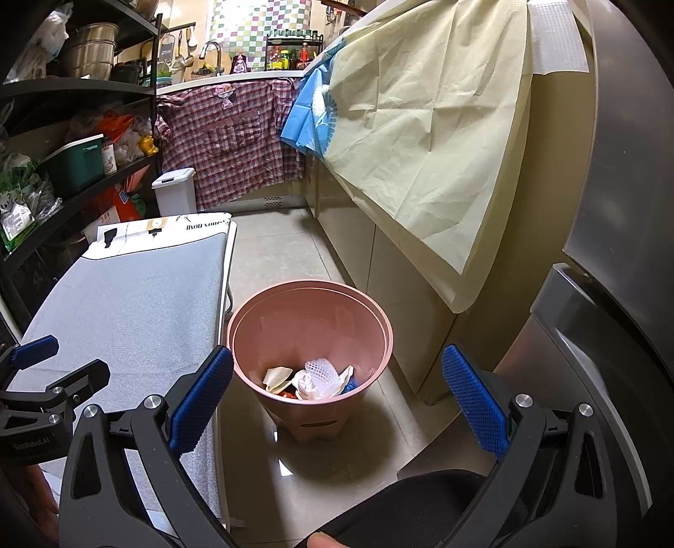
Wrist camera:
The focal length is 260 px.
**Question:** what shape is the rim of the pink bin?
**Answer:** Round

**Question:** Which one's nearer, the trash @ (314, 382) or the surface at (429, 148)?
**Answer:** surface at (429, 148)

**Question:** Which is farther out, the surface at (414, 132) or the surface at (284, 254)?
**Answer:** surface at (284, 254)

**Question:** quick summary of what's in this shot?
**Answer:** A narrow kitchen seen from behind gripper jaws with blue pads, with a pink bin holding some trash on the tiled floor, an ironing board on the left and cloth-draped cabinets on the right.

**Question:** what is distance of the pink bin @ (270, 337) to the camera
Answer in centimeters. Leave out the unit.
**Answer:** 48.4

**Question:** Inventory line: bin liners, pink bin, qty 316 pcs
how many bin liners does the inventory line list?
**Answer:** It lists 316 pcs.

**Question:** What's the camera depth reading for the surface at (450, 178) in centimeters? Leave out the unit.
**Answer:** 22.2

